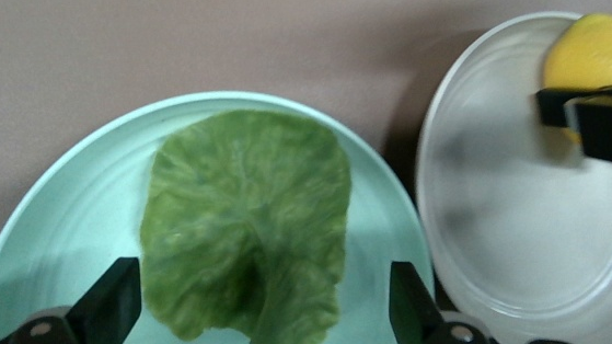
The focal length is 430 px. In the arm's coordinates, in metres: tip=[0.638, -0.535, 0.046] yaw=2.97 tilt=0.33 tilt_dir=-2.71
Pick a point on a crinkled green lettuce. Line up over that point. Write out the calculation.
Crinkled green lettuce: pixel (246, 227)
Going straight down, the gripper lands at: (247, 258)
Gap right in the picture ≈ -0.001 m
Gap up in the picture ≈ 0.015 m
Picture right, in the arm's axes = (cos(yaw), sin(yaw)) = (cos(2.97), sin(2.97)) = (-0.985, 0.171)
Picture up, in the arm's axes = (-sin(yaw), cos(yaw)) = (-0.171, -0.985)
Move = gap right · picture right + gap up · picture up = -0.001 · (-0.985, 0.171) + 0.015 · (-0.171, -0.985) = (-0.002, -0.015) m
New position = tip + move = (0.638, -0.535) + (-0.002, -0.015) = (0.636, -0.550) m
Distance to move = √((-0.002)² + (-0.015)²) = 0.015 m
Lined up before moving (within 0.02 m)? 0.015 < 0.02, so yes
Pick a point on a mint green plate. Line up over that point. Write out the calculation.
Mint green plate: pixel (65, 175)
Going straight down, the gripper lands at: (247, 258)
Gap right in the picture ≈ -0.080 m
Gap up in the picture ≈ 0.041 m
Picture right, in the arm's axes = (cos(yaw), sin(yaw)) = (cos(2.97), sin(2.97)) = (-0.985, 0.171)
Picture up, in the arm's axes = (-sin(yaw), cos(yaw)) = (-0.171, -0.985)
Move = gap right · picture right + gap up · picture up = -0.080 · (-0.985, 0.171) + 0.041 · (-0.171, -0.985) = (0.072, -0.054) m
New position = tip + move = (0.638, -0.535) + (0.072, -0.054) = (0.710, -0.589) m
Distance to move = √(0.072² + (-0.054)²) = 0.090 m
Lined up before moving (within 0.02 m)? 0.090 ≥ 0.02, so no
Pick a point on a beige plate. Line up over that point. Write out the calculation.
Beige plate: pixel (508, 227)
Going straight down, the gripper lands at: (247, 258)
Gap right in the picture ≈ 0.165 m
Gap up in the picture ≈ 0.004 m
Picture right, in the arm's axes = (cos(yaw), sin(yaw)) = (cos(2.97), sin(2.97)) = (-0.985, 0.171)
Picture up, in the arm's axes = (-sin(yaw), cos(yaw)) = (-0.171, -0.985)
Move = gap right · picture right + gap up · picture up = 0.165 · (-0.985, 0.171) + 0.004 · (-0.171, -0.985) = (-0.163, 0.024) m
New position = tip + move = (0.638, -0.535) + (-0.163, 0.024) = (0.475, -0.511) m
Distance to move = √((-0.163)² + 0.024²) = 0.165 m
Lined up before moving (within 0.02 m)? 0.165 ≥ 0.02, so no
